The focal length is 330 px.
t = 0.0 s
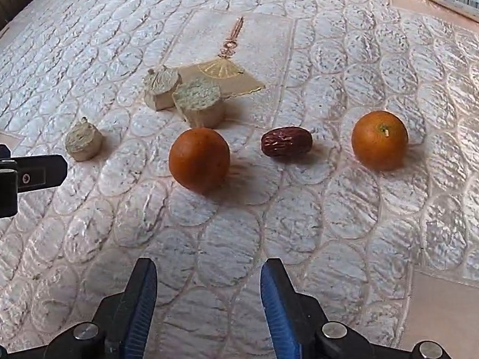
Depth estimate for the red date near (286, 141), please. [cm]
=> 17.5 cm
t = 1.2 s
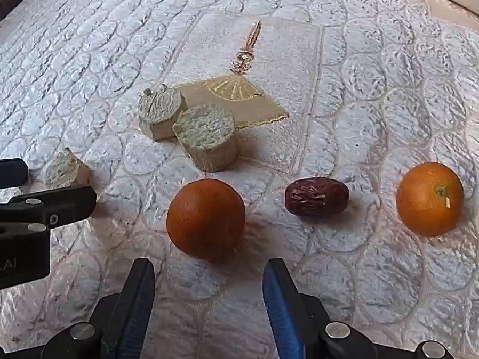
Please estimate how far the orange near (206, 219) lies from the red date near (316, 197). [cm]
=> 4.9 cm
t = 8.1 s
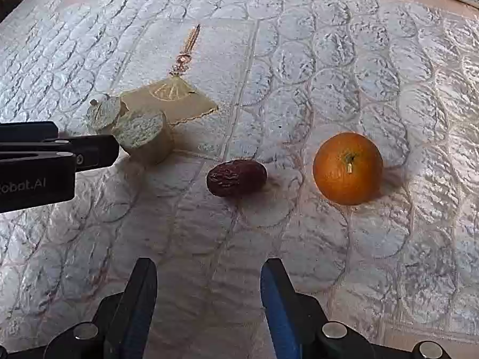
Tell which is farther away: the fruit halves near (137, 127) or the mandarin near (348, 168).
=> the fruit halves
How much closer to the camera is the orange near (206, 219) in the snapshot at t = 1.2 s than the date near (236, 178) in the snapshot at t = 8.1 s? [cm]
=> 2.8 cm
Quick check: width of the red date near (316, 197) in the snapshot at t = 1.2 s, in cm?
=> 1.8 cm
